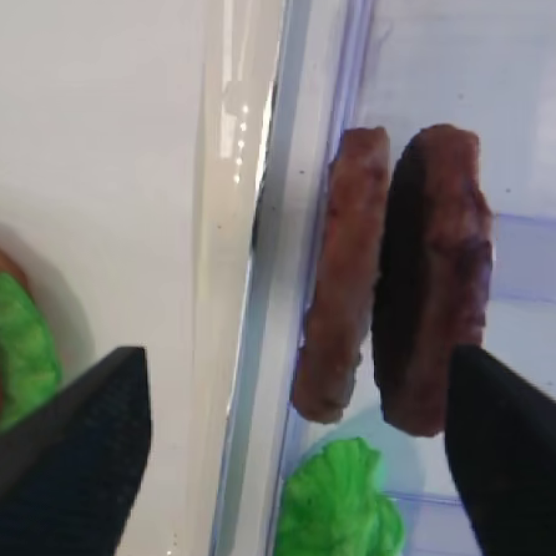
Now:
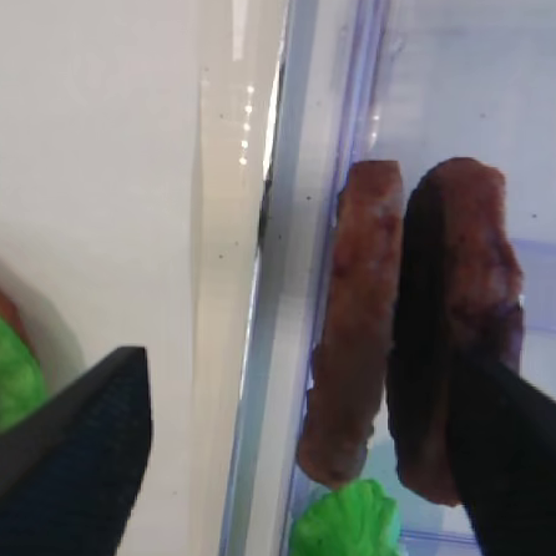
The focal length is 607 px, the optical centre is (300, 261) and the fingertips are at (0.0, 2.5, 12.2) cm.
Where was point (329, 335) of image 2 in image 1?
[322, 271]
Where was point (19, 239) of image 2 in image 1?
[29, 210]
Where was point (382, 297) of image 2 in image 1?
[370, 233]
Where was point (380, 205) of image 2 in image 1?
[369, 157]
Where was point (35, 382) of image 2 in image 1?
[45, 342]
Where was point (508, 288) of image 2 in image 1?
[479, 227]
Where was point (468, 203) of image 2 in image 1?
[446, 158]
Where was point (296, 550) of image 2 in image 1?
[287, 507]
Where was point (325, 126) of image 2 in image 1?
[318, 105]
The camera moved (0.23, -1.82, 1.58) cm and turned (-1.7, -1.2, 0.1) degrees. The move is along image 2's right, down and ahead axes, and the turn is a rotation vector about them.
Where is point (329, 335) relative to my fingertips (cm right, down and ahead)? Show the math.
In image 1: (322, 271)
Lens distortion: small
Corrected for the turn = (322, 271) rotated by (1.7, 1.2, -0.1) degrees = (335, 253)
Shift in y = 253 − 335 = -82 px
Pixels from centre = 253 − 261 = -8 px
Depth = (focal length × move down − pixels from centre × move ahead) / shift = (607 × (-1.82) − (-8) × 1.58) / (-82) = (-1104.74 − (-12.64)) / (-82) = -1092.1 / (-82) = 13.3 cm
Right of the camera = (x − centre x) × depth / focal length = (329 − 300) × 13.3 / 607 = 0.6 cm
Down from the camera = (y − centre y) × depth / focal length = (335 − 261) × 13.3 / 607 = 1.6 cm
Offset = (right, down, depth) − fingertips = (0.6, 1.6, 13.3) − (0.0, 2.5, 12.2) = (0.6, -0.9, 1.1) cm
Between the fingers? maybe
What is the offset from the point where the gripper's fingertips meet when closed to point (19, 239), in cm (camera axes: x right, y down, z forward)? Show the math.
In image 1: (29, 210)
Lens distortion: small
Corrected for the turn = (29, 210) rotated by (1.7, 1.2, -0.1) degrees = (43, 193)
Shift in y = 193 − 239 = -46 px
Pixels from centre = 193 − 261 = -68 px
Depth = (focal length × move down − pixels from centre × move ahead) / shift = (607 × (-1.82) − (-68) × 1.58) / (-46) = (-1104.74 − (-107.44)) / (-46) = -997.3 / (-46) = 21.7 cm
Right of the camera = (x − centre x) × depth / focal length = (19 − 300) × 21.7 / 607 = -10.0 cm
Down from the camera = (y − centre y) × depth / focal length = (239 − 261) × 21.7 / 607 = -0.8 cm
Offset = (right, down, depth) − fingertips = (-10.0, -0.8, 21.7) − (0.0, 2.5, 12.2) = (-10.0, -3.3, 9.5) cm
Between the fingers? no
